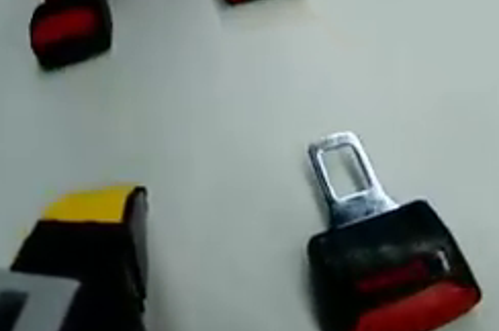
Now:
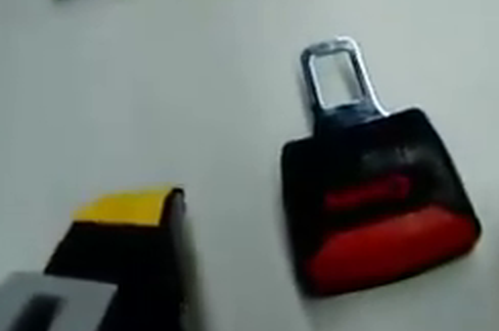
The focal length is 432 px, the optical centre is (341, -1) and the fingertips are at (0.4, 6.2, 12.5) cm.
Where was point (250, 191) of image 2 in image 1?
[270, 261]
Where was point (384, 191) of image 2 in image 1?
[404, 277]
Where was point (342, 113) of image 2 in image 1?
[354, 204]
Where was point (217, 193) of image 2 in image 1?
[238, 265]
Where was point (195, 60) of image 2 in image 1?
[196, 144]
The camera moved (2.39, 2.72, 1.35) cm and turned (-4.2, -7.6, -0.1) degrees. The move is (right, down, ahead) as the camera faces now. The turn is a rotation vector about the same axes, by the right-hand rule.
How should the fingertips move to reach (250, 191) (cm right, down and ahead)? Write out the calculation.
Match in image 1: (270, 261)
Lens distortion: significant, but it mostly cancels in the depth
Corrected for the turn = (270, 261) rotated by (4.2, 7.6, 0.1) degrees = (329, 216)
Disparity in x = 329 - 250 = 79 px
Pixels from centre = 329 - 341 = -12 px
Depth = (focal length * move right - pixels from centre * move ahead) / disparity = (432 * 2.39 - (-12) * 1.35) / 79 = (1032.48 - (-16.2)) / 79 = 1048.68 / 79 = 13.3 cm
Right of the camera ~ -3.0 cm
Down from the camera ~ 6.4 cm
From the fingertips = (right, down, depth) - fingertips = (-3.0, 6.4, 13.3) - (0.4, 6.2, 12.5) = (-3.4, 0.2, 0.8) cm
Between the fingers? maybe
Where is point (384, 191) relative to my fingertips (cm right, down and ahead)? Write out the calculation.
Match in image 1: (404, 277)
Lens distortion: too large to triangulate
Estimated depth ~ 10.5 cm
Right of the camera ~ 1.1 cm
Down from the camera ~ 5.0 cm
From the fingertips = (right, down, depth) - fingertips = (1.1, 5.0, 10.5) - (0.4, 6.2, 12.5) = (0.7, -1.2, -2.0) cm
Between the fingers? maybe
